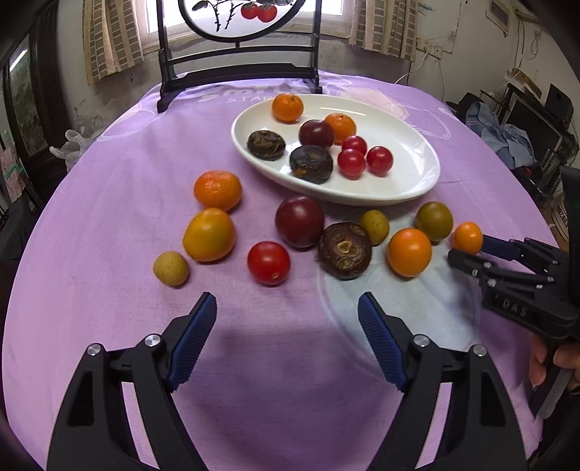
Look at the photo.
Input: In terms of actual size, which is smaller: the small yellow fruit seen at (170, 267) or the dark round fruit seen at (299, 216)? Format: JSON
Output: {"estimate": "small yellow fruit"}
Input: To reach where the tomato seen at (268, 259) sits, must the white plate seen at (415, 170) move closer to the camera or farther from the camera? Format: JSON
Output: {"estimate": "closer"}
Input: Look at the dark round fruit seen at (299, 216): is the white plate seen at (415, 170) to its left or its right in the photo? Format: JSON
Output: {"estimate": "right"}
Input: Would the tomato seen at (268, 259) turn out too wide for fingers spreading to 1 centimeter? Format: JSON
Output: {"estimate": true}
Input: From the camera's viewpoint, does the dark round fruit seen at (299, 216) sit closer or farther than the white plate seen at (415, 170)? Format: JSON
Output: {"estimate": "closer"}
